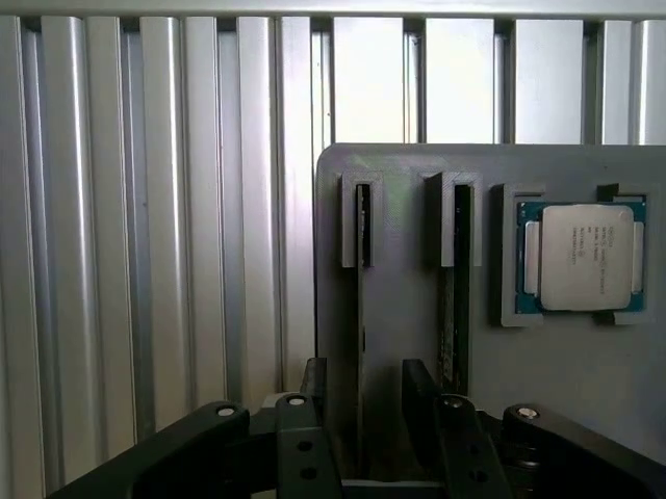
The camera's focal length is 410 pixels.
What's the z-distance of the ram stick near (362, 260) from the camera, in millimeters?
About 153 millimeters from the camera.
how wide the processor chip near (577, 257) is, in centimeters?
Maybe 5.1 centimeters.
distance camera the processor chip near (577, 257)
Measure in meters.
Its depth is about 0.160 meters.
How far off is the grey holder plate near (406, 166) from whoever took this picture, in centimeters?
I'd estimate 17.0 centimeters.
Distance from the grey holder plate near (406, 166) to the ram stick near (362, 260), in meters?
Around 0.047 meters, point to point.
